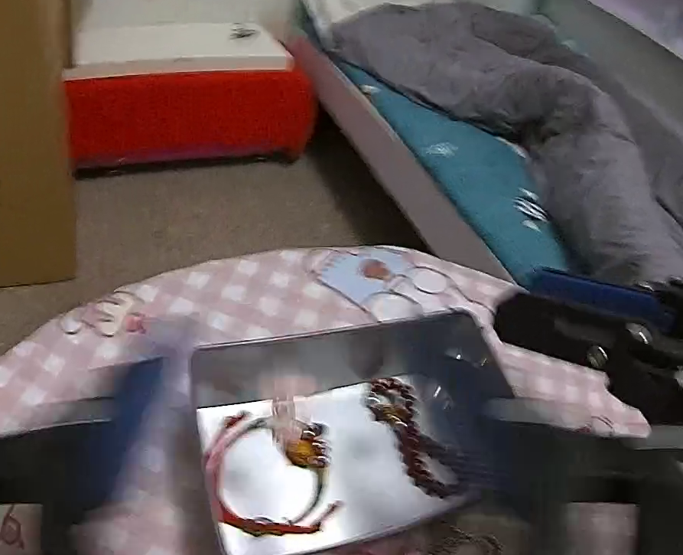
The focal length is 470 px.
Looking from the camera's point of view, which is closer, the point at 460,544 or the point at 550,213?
the point at 460,544

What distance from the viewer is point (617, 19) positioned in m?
1.497

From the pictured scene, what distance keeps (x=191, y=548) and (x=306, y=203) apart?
1334mm

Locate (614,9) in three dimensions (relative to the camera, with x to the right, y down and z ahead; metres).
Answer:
(1.134, -1.005, 1.439)

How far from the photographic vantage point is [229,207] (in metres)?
1.378

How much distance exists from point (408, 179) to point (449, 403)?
0.887 metres

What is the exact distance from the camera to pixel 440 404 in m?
0.270

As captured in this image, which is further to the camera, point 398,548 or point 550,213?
point 550,213

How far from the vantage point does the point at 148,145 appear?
1266mm

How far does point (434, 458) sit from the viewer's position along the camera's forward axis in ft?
0.813

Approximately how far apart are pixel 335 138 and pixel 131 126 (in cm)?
79.1

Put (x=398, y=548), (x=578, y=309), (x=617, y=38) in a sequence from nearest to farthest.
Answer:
1. (x=578, y=309)
2. (x=398, y=548)
3. (x=617, y=38)

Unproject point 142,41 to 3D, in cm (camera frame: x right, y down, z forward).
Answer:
(-59.1, -69.0, 119.2)

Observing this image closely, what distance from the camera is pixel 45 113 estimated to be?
740 mm

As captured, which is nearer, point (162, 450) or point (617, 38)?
point (162, 450)

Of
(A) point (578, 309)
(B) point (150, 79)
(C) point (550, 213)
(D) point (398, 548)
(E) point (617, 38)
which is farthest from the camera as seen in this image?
(E) point (617, 38)

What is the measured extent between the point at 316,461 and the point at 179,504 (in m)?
0.073

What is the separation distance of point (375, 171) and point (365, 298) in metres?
0.945

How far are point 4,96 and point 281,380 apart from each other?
0.817m

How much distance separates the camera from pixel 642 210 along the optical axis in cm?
74.8

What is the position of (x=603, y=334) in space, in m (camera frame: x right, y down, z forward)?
(0.075, 0.019, 0.121)

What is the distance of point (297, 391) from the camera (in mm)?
250

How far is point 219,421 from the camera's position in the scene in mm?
233
